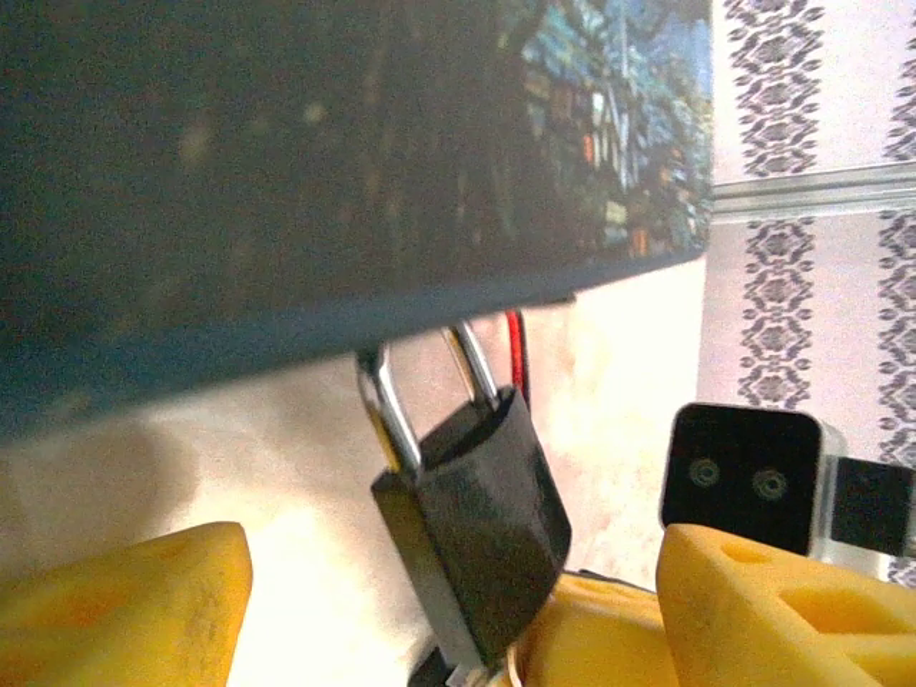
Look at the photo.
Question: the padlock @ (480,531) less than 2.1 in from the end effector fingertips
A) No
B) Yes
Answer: B) Yes

